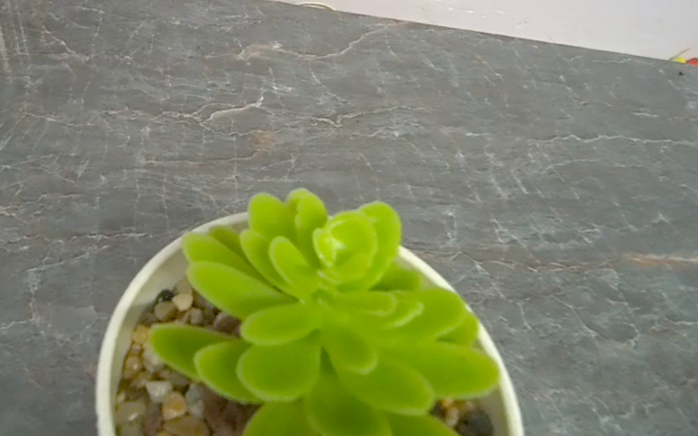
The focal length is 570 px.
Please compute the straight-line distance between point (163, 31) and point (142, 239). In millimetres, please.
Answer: Around 177mm
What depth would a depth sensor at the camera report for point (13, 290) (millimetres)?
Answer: Around 217mm
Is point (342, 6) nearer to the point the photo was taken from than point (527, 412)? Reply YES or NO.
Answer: NO
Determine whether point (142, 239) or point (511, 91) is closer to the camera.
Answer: Point (142, 239)
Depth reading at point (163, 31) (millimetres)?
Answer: Around 367mm
